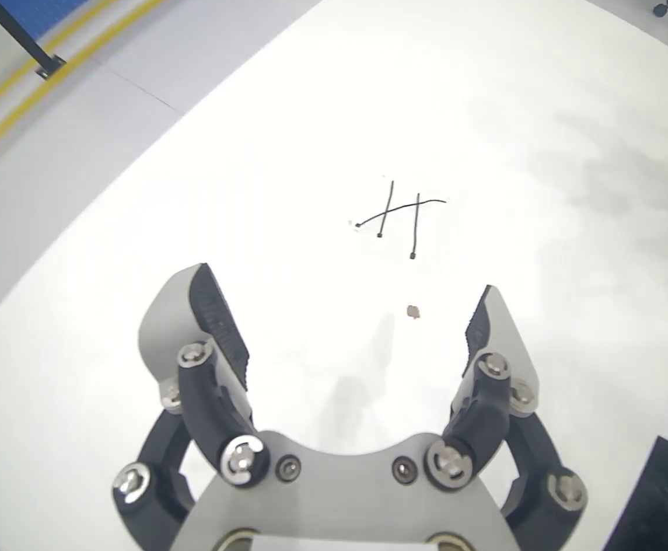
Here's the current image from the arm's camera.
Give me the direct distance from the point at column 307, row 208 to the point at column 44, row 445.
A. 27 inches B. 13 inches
B
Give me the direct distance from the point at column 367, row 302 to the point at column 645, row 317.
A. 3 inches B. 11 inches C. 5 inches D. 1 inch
B
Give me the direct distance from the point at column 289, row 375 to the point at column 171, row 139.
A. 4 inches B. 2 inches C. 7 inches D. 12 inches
D
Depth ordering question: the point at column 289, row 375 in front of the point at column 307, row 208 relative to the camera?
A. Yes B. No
A
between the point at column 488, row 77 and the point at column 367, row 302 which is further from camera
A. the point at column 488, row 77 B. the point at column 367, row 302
A
